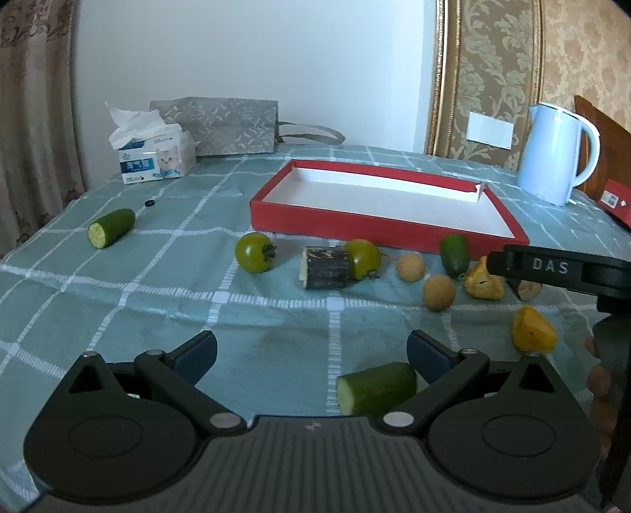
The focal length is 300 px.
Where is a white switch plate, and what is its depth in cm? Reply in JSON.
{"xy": [489, 130], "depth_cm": 72.1}
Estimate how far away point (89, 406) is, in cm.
5.2
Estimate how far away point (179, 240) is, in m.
0.299
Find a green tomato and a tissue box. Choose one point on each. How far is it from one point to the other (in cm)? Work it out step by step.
Green tomato: pixel (255, 251), depth: about 24.2 cm
Tissue box: pixel (167, 155), depth: about 44.7 cm
Offset across the image: about 27.2 cm
Depth offset = 44.7 - 24.2 = 20.5 cm
Total distance = sqrt(offset across the image^2 + depth offset^2) = sqrt(27.2^2 + 20.5^2) = 34.1 cm
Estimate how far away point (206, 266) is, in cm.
26.1
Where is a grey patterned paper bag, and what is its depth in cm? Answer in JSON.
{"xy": [224, 125], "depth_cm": 55.1}
